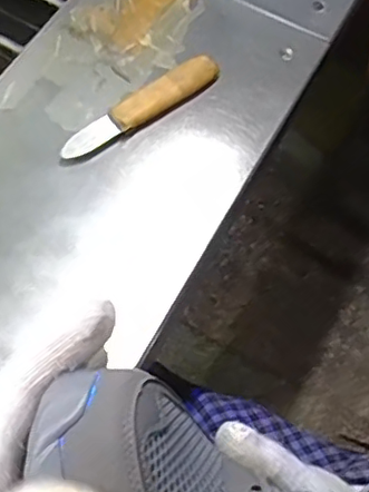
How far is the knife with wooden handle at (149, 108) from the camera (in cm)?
56.0
